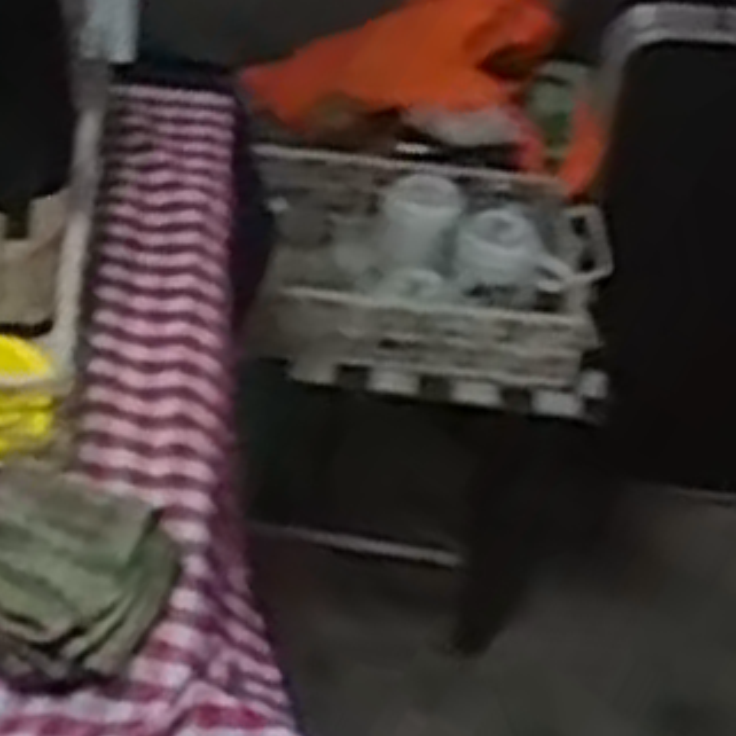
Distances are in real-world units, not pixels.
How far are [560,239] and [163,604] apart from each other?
881 mm

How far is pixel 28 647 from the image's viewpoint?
2.842 ft

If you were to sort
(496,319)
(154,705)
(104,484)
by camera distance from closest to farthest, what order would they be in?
(154,705) < (104,484) < (496,319)

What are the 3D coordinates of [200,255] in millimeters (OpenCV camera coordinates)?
(-109, -74, 1143)

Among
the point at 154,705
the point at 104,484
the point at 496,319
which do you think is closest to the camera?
the point at 154,705

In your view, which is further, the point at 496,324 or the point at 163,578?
the point at 496,324

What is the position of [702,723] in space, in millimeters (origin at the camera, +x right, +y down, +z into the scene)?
(347, 371, 1916)

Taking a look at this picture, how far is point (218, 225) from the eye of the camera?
3.928 feet

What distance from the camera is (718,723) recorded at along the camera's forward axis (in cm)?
192.5

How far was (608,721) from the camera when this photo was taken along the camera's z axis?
1.89 meters

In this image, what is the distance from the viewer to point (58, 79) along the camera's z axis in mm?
973

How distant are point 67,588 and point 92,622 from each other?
23mm

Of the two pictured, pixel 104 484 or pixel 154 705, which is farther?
pixel 104 484

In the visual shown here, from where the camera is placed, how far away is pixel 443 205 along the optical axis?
174.6 cm

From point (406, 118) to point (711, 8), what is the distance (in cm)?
34.6

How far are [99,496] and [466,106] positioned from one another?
0.98m

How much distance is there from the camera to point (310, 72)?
179.2 cm

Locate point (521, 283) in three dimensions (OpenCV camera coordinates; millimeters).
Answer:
(142, -80, 1661)

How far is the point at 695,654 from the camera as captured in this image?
1.97 meters

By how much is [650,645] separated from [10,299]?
3.648 feet

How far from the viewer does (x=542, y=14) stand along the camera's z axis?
1869 millimetres

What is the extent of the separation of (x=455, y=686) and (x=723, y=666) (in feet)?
0.98
